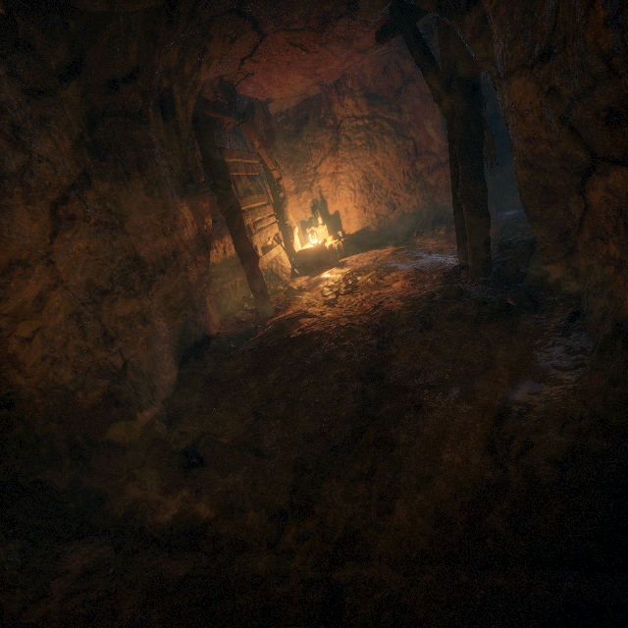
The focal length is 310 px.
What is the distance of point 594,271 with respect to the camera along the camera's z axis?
319 cm

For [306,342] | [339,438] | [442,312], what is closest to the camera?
[339,438]

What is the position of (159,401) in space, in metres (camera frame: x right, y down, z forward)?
(-2.03, 1.16, 4.13)

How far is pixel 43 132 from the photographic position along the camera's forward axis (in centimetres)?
334

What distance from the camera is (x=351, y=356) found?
4.09 m

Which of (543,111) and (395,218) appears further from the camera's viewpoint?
(395,218)

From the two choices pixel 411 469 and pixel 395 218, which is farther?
pixel 395 218

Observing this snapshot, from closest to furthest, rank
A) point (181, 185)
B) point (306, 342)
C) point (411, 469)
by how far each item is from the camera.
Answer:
point (411, 469) → point (306, 342) → point (181, 185)

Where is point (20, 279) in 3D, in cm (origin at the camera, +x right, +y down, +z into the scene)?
(-266, -32, 284)

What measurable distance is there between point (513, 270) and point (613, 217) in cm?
241

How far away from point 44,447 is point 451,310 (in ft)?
15.3

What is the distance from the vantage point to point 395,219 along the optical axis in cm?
1014

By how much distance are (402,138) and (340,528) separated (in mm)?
9847

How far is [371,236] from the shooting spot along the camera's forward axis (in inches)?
396

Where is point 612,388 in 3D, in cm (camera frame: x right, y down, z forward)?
(204, 51, 215)

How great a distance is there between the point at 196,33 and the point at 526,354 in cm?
589

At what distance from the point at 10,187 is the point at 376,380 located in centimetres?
407

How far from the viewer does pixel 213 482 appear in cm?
279

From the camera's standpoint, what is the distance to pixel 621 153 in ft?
8.16

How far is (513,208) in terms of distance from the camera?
957 cm

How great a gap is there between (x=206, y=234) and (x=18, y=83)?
9.93ft

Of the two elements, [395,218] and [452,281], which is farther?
[395,218]

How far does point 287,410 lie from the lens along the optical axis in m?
3.45
